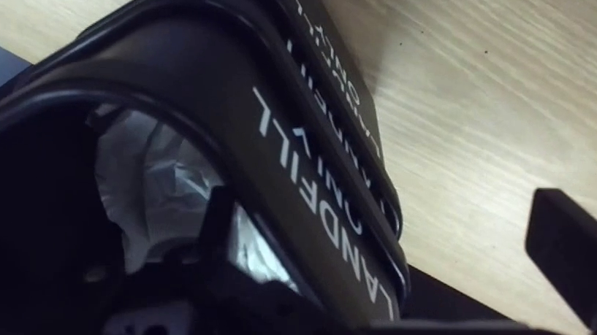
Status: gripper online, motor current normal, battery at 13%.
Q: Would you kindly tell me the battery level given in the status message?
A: 13%
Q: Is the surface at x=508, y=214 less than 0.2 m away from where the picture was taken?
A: no
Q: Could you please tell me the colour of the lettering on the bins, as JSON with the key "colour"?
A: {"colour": "white"}
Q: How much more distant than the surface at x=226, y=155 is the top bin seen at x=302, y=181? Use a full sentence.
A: The depth offset of the top bin seen at x=302, y=181 relative to the surface at x=226, y=155 is 0.042 m.
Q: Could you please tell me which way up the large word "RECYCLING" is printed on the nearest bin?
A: The large word on the nearest bin is actually "LANDFILL", not "RECYCLING".
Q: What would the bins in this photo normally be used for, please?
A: They are normally used for collecting rubbish.
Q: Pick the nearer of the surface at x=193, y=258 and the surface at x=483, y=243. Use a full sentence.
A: Between the surface at x=193, y=258 and the surface at x=483, y=243, the one more in the foreground is the surface at x=193, y=258.
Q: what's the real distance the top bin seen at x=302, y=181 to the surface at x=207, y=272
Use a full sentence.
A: The vector from the top bin seen at x=302, y=181 to the surface at x=207, y=272 has a length of 0.071 m.
